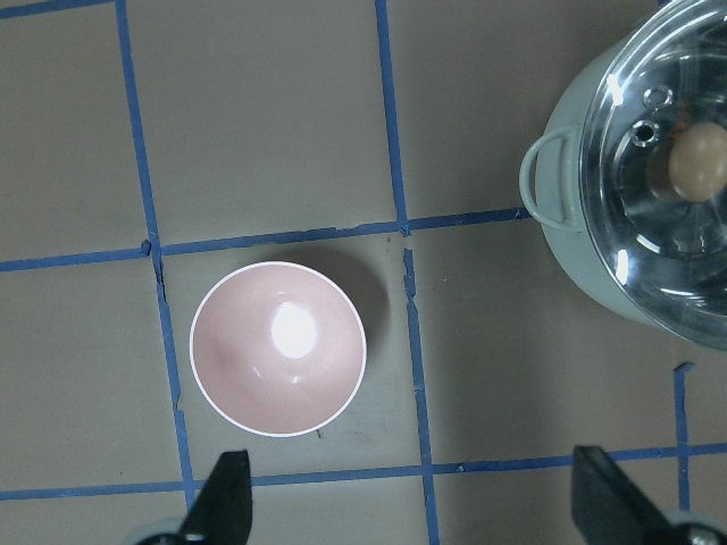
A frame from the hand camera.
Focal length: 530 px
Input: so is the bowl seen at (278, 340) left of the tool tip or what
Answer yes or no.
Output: yes
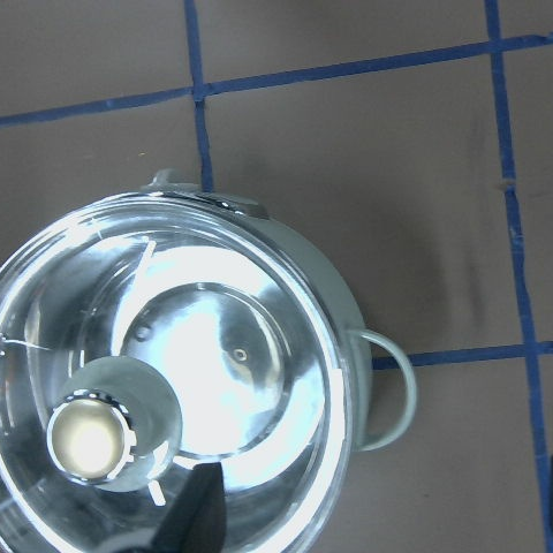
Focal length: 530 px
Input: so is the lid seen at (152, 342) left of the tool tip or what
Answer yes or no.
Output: yes
